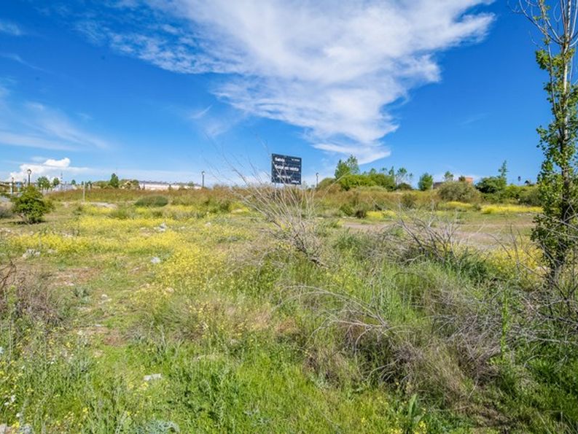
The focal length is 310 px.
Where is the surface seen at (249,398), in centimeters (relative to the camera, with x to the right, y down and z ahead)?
(-31, 143, 248)

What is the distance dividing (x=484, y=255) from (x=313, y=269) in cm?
357

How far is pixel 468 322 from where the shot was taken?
9.14ft

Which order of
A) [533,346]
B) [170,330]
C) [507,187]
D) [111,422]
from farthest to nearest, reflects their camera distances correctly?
[507,187] → [170,330] → [533,346] → [111,422]

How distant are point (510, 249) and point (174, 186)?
43.9m

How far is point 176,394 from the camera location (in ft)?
8.48

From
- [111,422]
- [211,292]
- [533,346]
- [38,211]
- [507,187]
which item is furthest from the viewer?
[507,187]

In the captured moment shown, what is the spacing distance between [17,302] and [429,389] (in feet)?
14.6

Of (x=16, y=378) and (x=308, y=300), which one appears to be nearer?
(x=16, y=378)

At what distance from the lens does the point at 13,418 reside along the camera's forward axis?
2256 mm

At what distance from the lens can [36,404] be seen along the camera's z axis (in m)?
2.29

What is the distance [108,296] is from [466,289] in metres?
5.20

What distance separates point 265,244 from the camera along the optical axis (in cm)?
578

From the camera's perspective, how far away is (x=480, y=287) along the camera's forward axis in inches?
153

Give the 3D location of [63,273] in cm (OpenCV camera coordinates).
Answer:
(-445, 111, 638)

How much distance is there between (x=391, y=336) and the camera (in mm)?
2942

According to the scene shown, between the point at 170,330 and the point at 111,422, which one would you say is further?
the point at 170,330

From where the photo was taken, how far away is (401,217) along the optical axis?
5.41 meters

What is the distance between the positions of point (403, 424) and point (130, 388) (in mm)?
2068

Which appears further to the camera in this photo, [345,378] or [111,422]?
[345,378]

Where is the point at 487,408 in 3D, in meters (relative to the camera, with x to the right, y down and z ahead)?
(1.50, 1.44, 2.31)

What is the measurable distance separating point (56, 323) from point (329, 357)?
10.6 feet

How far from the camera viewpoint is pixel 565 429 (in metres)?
1.98
